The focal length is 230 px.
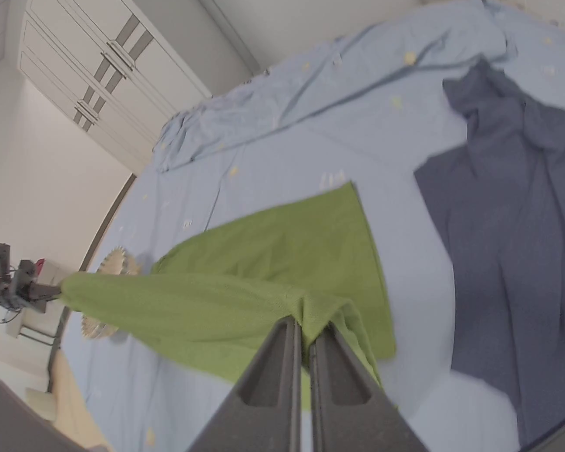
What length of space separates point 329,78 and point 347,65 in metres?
0.060

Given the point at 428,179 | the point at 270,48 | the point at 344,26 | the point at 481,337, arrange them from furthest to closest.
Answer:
the point at 270,48
the point at 344,26
the point at 428,179
the point at 481,337

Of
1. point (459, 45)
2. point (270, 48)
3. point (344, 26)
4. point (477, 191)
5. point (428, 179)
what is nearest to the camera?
point (477, 191)

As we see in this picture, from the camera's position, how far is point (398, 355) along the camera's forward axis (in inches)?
8.36

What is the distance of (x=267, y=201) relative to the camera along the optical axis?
45.7cm

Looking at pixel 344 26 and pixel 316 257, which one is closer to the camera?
pixel 316 257

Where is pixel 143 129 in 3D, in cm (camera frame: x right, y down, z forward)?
(-111.8, -73.5, 153.4)

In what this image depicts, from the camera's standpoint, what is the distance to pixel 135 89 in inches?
46.63

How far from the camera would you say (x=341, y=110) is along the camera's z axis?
1.581 ft

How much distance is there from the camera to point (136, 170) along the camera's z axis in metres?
2.095

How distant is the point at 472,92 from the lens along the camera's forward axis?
27.6 centimetres

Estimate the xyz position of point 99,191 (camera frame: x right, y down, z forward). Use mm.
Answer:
(-2813, -456, 2878)

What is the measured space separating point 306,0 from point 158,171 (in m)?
1.283

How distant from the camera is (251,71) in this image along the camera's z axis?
1449 millimetres

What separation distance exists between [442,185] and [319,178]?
0.214 meters

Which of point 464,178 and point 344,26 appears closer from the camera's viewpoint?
point 464,178

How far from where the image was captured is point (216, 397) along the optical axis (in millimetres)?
296

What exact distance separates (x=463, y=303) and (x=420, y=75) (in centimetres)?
50.0

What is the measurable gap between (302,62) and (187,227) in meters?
0.621

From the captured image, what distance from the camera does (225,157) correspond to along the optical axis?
2.211 feet

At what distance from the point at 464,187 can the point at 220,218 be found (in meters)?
0.477

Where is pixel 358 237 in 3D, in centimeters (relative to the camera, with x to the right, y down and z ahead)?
(10.7, 1.6, 30.5)

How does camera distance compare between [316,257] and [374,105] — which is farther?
[374,105]
